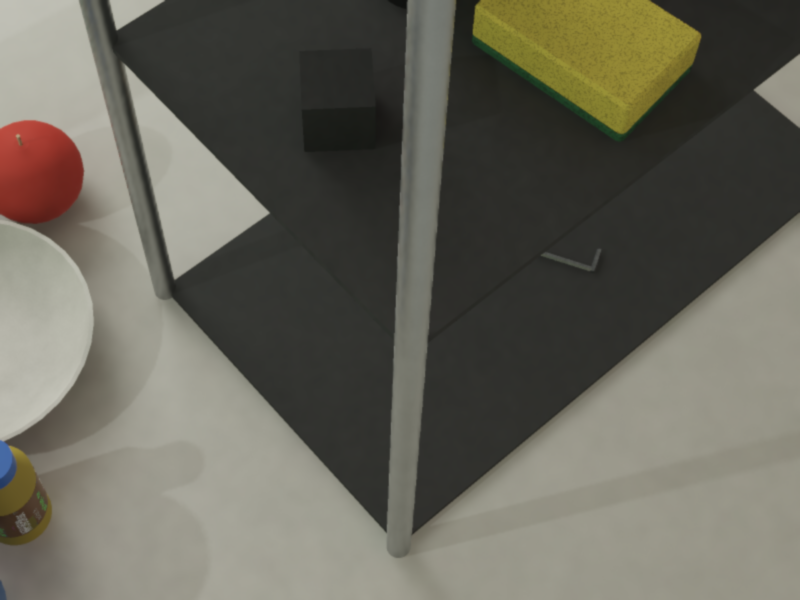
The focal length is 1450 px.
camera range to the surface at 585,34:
75.8cm.
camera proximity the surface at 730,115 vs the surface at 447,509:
The surface at 447,509.
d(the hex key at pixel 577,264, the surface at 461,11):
29.0cm.
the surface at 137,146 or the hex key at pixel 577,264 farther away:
The hex key at pixel 577,264.
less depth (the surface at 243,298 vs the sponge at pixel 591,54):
The sponge at pixel 591,54.
